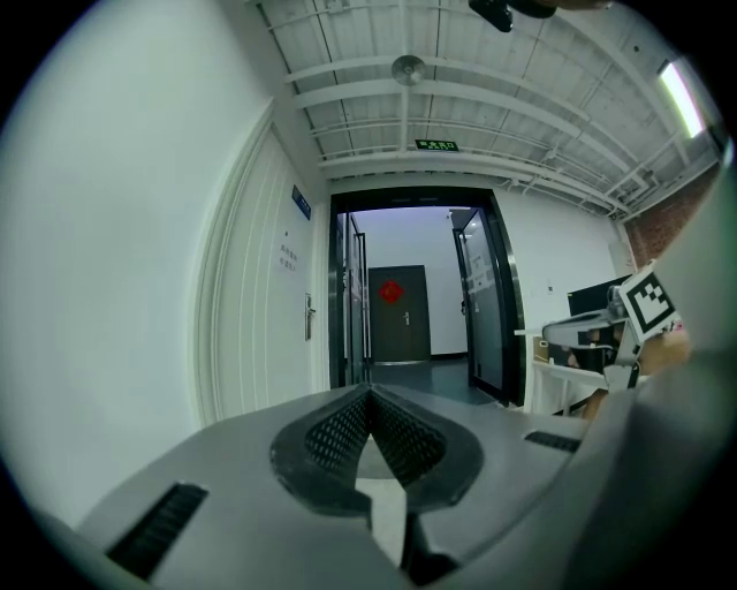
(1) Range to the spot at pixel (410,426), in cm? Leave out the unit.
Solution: 6.7
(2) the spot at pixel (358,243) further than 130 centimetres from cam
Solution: yes
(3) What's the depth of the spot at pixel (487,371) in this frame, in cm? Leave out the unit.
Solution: 176.8
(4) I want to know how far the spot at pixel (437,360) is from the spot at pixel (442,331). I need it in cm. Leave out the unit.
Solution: 70.3
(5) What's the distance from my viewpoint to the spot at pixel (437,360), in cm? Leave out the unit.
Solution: 383.9
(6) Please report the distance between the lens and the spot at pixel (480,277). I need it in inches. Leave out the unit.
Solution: 75.2
